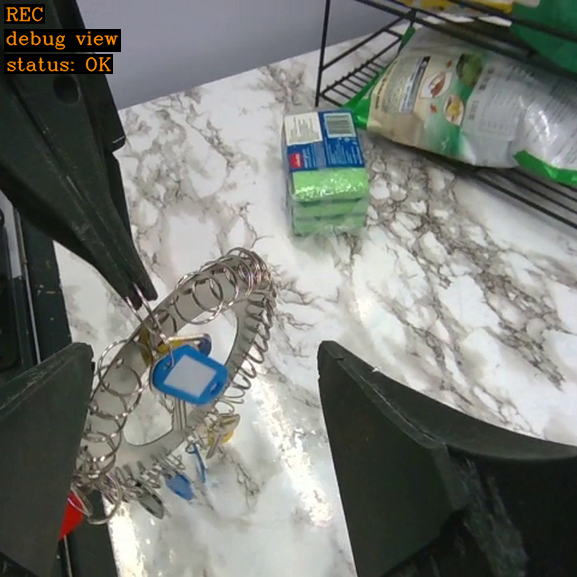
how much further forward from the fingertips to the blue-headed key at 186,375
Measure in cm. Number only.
2.0

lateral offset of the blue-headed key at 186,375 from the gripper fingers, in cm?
0.8 left

